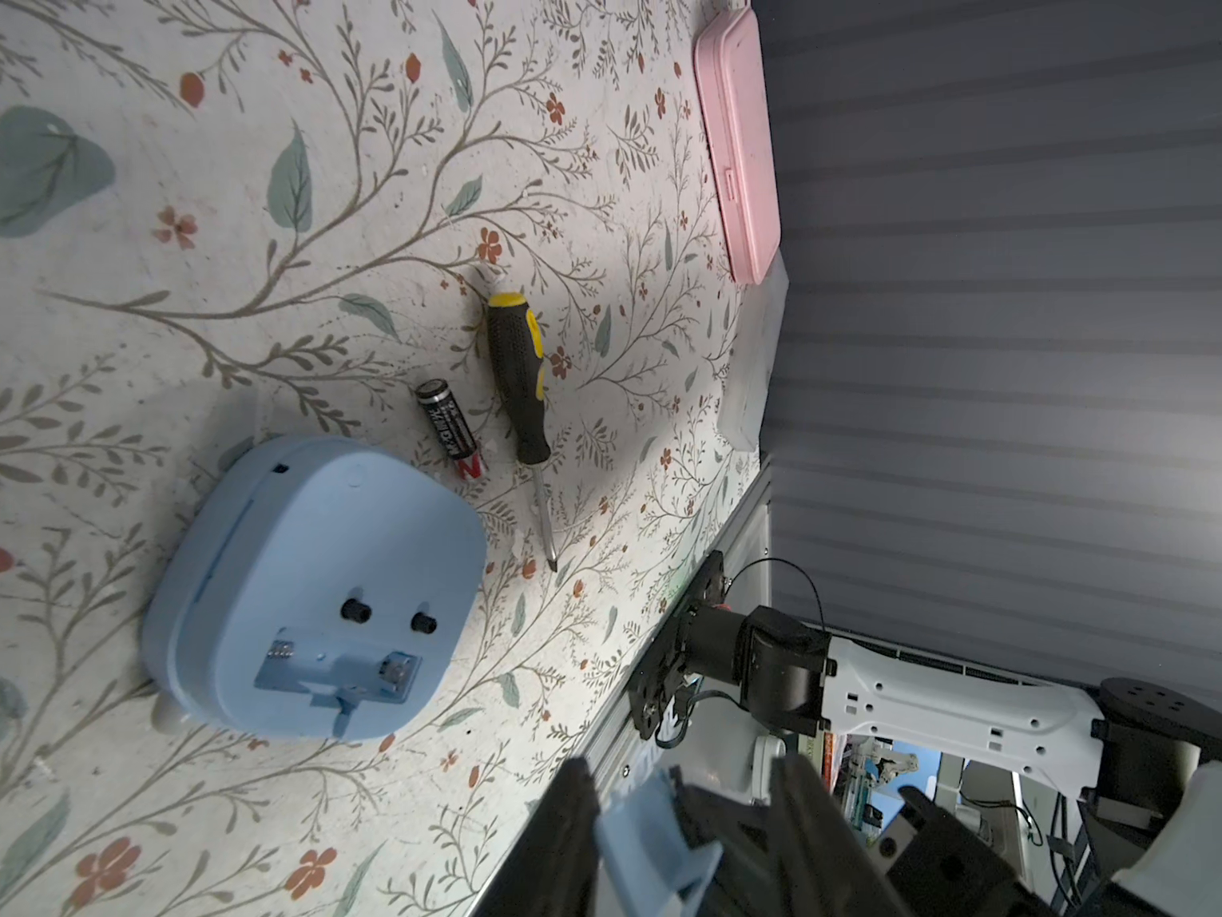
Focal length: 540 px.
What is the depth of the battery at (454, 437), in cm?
23.7
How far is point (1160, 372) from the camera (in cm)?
53.3
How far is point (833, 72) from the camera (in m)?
0.543
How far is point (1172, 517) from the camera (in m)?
0.584
